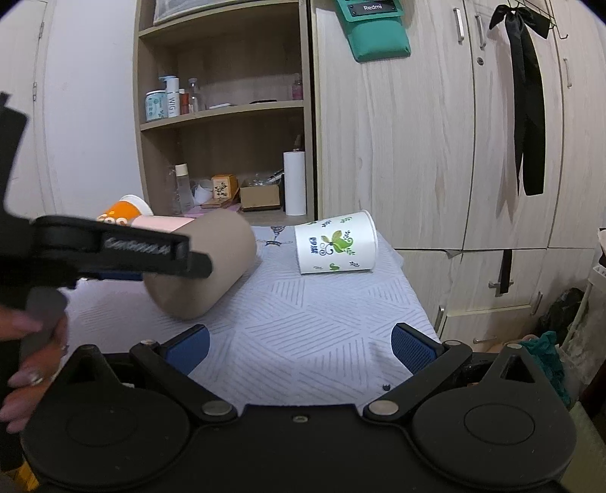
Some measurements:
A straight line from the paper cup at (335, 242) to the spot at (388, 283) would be 7 cm long.
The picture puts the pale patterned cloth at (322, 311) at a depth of 26 cm.
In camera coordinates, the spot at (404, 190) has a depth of 64 cm.
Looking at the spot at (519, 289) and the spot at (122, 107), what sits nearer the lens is the spot at (519, 289).
